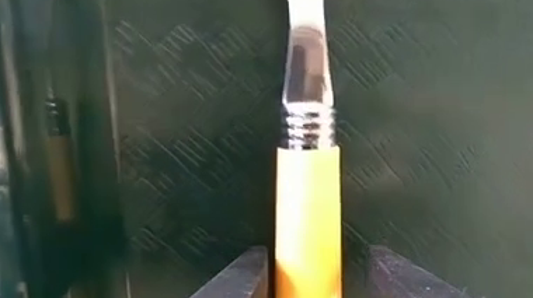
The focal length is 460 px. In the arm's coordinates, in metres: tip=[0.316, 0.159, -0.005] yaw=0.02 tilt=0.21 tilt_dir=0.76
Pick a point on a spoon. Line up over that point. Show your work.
Spoon: pixel (306, 214)
Spot straight below the gripper: (323, 269)
Offset right in the picture ≈ -0.006 m
Offset up in the picture ≈ 0.016 m
Picture right, in the arm's axes = (cos(yaw), sin(yaw)) = (cos(0.02), sin(0.02)) = (1.000, 0.020)
Picture up, in the arm's axes = (-sin(yaw), cos(yaw)) = (-0.020, 1.000)
Move = offset right · picture right + offset up · picture up = -0.006 · (1.000, 0.020) + 0.016 · (-0.020, 1.000) = (-0.006, 0.016) m
Target = tip + move = (0.316, 0.159) + (-0.006, 0.016) = (0.310, 0.175) m
Distance to move = √((-0.006)² + 0.016²) = 0.017 m
Already lined up (within 0.02 m)? 0.017 < 0.02, so yes
